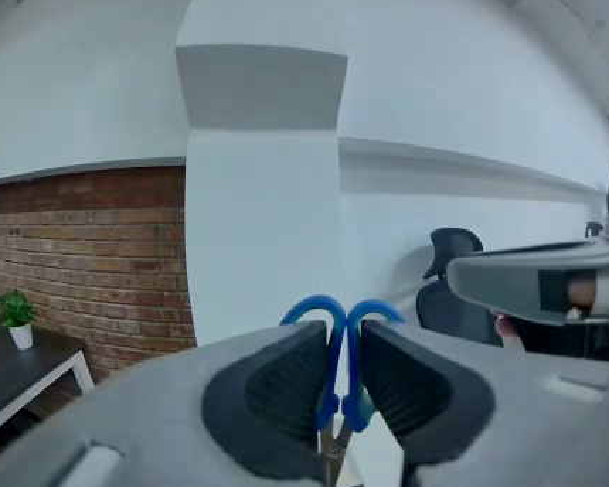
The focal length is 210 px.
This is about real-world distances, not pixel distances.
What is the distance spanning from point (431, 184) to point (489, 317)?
650 millimetres

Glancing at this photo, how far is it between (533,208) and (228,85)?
5.646 ft

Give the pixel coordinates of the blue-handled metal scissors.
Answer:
(315, 314)

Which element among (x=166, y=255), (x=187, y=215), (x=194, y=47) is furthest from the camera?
(x=166, y=255)

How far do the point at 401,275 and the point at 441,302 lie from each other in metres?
0.19

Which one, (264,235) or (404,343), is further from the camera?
(264,235)

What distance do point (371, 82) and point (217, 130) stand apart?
51.1 cm

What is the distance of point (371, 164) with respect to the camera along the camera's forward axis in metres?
0.76

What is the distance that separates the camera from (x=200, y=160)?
1.732 feet

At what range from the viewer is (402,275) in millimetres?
813

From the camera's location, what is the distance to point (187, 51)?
35.3 centimetres

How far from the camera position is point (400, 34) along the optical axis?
554 millimetres

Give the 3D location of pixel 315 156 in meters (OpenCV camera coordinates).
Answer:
(0.024, -0.238, 0.554)

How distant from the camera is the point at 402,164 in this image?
76.9 centimetres

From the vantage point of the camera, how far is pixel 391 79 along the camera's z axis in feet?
1.88

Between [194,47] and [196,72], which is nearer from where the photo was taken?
[194,47]

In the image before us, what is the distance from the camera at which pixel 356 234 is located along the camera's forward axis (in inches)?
30.57

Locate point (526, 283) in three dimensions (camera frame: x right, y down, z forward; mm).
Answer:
(102, 23, 68)
